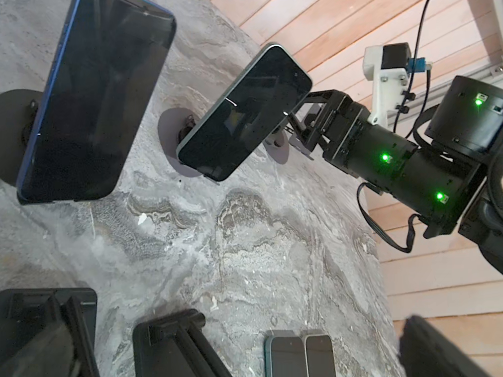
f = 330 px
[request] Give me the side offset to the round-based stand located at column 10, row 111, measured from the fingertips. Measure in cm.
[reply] 17.5 cm left to line up with the round-based stand located at column 10, row 111.
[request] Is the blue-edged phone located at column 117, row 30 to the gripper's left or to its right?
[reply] Left for the blue-edged phone located at column 117, row 30.
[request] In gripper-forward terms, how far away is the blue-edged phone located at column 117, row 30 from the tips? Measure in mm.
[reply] 150 mm forward.
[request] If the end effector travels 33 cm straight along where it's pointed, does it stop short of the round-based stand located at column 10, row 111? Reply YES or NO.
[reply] NO
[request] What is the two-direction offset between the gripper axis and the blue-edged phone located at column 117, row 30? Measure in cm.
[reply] The in-plane displacement from the gripper axis to the blue-edged phone located at column 117, row 30 amounts to 7.3 cm left and 5.3 cm up.
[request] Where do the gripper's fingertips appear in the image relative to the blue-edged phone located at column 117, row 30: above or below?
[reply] The gripper's fingertips appear below the blue-edged phone located at column 117, row 30 in the image.
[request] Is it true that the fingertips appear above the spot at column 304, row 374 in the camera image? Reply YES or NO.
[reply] YES.
